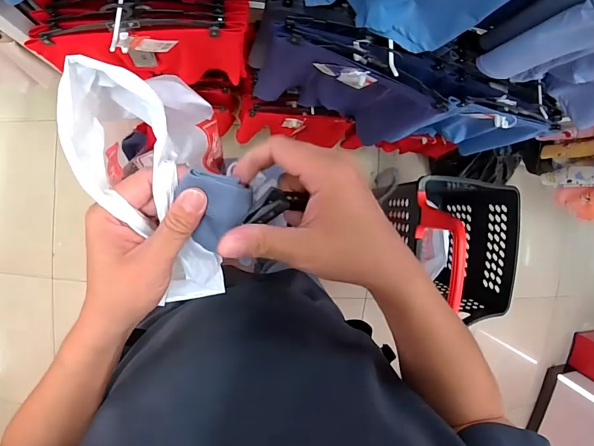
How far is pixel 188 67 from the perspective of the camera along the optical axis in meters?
0.677

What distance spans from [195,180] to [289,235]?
71 mm

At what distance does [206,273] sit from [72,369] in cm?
13.6

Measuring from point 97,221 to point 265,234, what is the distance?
0.370 feet

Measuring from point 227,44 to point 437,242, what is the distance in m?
0.883

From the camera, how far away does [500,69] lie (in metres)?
0.549

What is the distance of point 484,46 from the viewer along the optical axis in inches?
21.17

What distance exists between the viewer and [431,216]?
0.825 m

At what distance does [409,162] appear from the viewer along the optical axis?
1504mm

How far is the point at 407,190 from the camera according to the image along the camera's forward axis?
100.3 centimetres

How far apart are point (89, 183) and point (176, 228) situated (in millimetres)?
67

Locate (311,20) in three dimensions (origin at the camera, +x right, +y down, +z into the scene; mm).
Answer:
(40, -298, 551)

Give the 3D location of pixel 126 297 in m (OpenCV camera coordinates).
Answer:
(-0.112, 0.051, 0.248)

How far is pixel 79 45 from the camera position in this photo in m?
0.536

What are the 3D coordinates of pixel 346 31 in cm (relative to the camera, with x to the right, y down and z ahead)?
(9.6, -29.3, 58.2)

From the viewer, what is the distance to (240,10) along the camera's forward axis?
0.551 metres

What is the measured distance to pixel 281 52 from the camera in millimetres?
602

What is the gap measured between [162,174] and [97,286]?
9.0 cm
